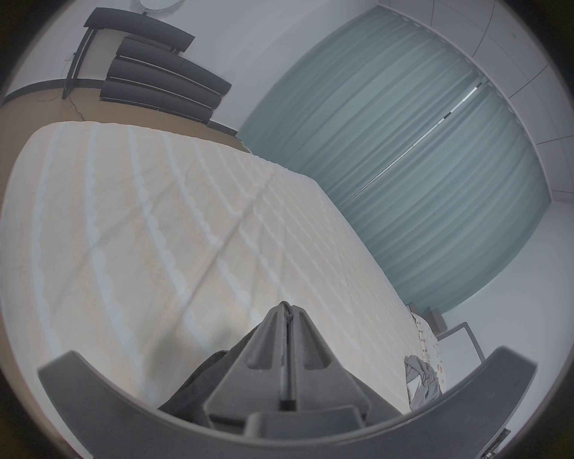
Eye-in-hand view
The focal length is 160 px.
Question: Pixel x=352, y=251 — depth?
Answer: 74.3 cm, roughly.

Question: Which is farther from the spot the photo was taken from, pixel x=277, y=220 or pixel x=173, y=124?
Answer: Pixel x=173, y=124, by depth.

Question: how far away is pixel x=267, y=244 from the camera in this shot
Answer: It's 31.4 cm away.

